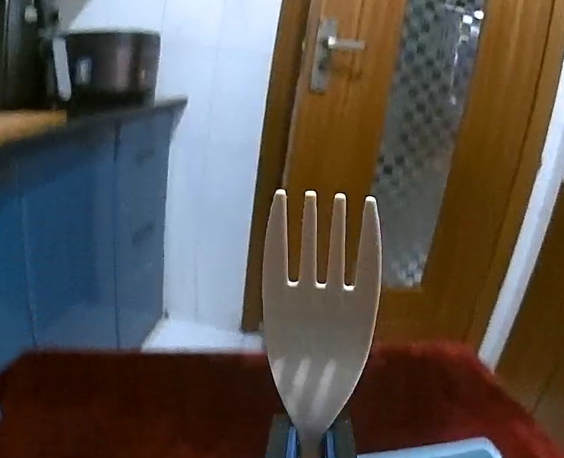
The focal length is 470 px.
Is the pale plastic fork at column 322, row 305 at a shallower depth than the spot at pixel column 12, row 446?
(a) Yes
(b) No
a
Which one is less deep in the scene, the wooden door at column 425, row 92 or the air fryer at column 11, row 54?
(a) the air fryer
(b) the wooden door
a
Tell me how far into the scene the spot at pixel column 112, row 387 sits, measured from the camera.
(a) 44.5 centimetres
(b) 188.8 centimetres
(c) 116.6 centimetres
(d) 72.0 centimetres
a
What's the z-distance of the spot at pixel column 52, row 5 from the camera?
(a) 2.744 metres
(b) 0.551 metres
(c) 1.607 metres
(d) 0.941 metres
d
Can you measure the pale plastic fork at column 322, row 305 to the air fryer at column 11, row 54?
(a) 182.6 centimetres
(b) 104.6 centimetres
b
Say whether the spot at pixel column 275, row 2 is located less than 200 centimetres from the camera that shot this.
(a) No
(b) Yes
b
